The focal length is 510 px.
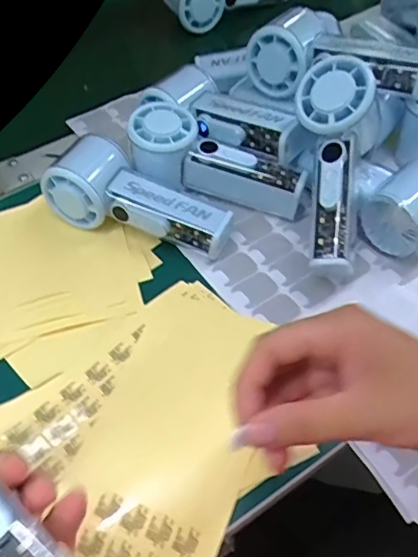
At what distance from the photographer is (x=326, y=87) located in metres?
0.40

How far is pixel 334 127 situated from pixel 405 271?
0.406ft

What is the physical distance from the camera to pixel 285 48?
45.9cm

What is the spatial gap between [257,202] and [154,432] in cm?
21.8

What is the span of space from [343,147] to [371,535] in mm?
335

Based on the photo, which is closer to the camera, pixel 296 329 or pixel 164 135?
pixel 296 329

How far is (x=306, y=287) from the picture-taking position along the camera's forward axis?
40.5 centimetres

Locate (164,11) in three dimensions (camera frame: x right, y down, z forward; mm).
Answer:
(-56, -328, 683)

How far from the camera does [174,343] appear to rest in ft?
1.20

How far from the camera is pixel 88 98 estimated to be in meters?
0.75

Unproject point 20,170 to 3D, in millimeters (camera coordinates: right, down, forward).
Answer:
(-176, -99, 492)

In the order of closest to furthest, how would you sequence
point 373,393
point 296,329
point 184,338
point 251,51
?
point 373,393 → point 296,329 → point 184,338 → point 251,51

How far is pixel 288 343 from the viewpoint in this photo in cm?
24.2

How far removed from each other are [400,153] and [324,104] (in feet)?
0.43

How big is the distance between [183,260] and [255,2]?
0.42 metres

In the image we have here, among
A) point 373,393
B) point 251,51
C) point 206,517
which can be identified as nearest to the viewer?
point 373,393

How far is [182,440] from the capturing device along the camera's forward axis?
317 millimetres

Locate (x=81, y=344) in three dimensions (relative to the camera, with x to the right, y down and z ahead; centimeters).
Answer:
(-9.4, 4.9, 37.4)

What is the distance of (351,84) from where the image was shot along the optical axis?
1.277 feet

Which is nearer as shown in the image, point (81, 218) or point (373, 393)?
point (373, 393)

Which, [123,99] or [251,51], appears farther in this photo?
[123,99]

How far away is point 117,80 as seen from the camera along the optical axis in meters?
0.73

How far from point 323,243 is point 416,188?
0.11m
